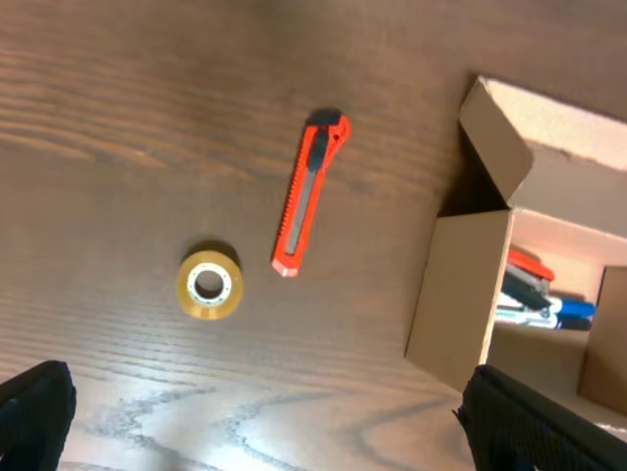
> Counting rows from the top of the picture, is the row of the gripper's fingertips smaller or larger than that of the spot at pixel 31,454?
The row number is smaller for the gripper's fingertips.
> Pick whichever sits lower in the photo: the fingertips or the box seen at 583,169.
The fingertips are lower in the photo.
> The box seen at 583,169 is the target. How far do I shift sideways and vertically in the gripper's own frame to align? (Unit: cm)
You'd move 29.5 centimeters right and 4.4 centimeters down.
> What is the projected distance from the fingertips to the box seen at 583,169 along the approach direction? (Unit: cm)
About 30.7 centimeters.
